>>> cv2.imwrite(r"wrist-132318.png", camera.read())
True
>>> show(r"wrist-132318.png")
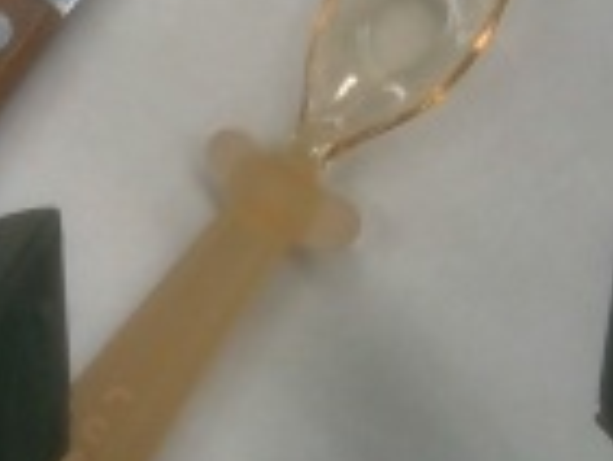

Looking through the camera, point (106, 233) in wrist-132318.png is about 15.4 centimeters away.
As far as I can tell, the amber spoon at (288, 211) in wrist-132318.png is 14.5 centimeters from the camera.
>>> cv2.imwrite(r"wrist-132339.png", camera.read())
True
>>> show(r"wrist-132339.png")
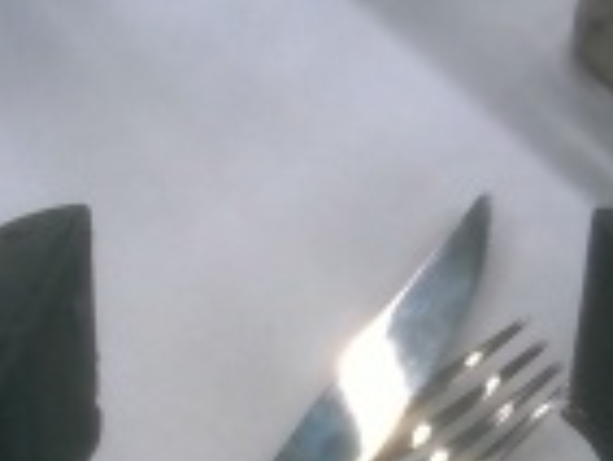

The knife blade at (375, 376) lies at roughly 19.1 centimeters from the camera.
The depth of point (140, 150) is 23.1 centimeters.
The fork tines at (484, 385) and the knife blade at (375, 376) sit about 2.3 centimeters from each other.
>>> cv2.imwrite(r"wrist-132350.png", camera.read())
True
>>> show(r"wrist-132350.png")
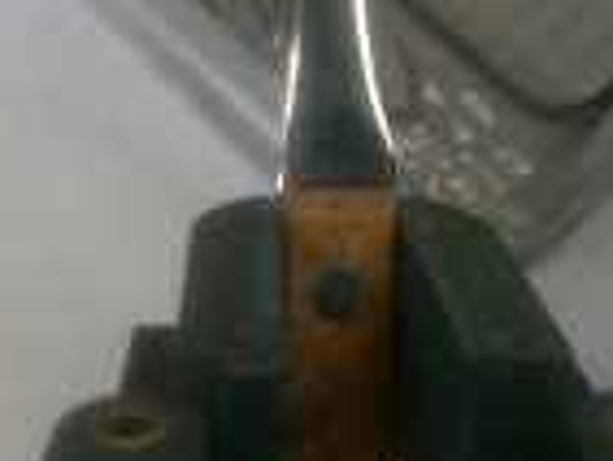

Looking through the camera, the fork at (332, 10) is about 8.9 centimeters away.
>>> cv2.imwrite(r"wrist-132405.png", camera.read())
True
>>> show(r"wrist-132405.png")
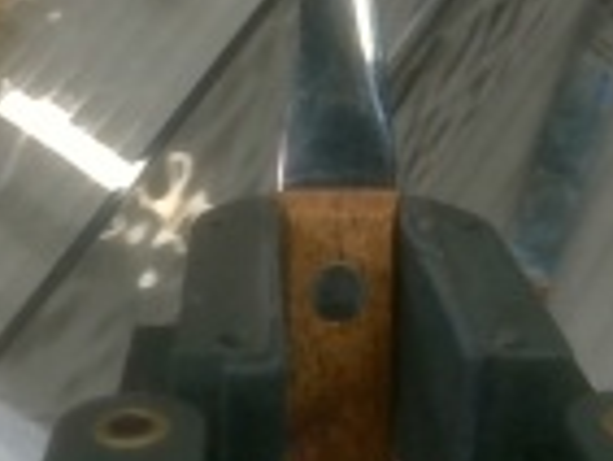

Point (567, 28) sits 28.0 centimeters from the camera.
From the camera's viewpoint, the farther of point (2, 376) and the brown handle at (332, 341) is point (2, 376).
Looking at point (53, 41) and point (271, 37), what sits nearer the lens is point (271, 37).
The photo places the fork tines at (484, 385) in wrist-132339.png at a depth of 19.5 centimeters.
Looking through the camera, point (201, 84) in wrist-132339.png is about 23.8 centimeters away.
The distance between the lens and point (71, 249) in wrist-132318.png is 15.3 centimeters.
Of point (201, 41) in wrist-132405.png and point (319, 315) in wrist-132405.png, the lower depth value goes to point (319, 315) in wrist-132405.png.
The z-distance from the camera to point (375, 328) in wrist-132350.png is 8.6 centimeters.
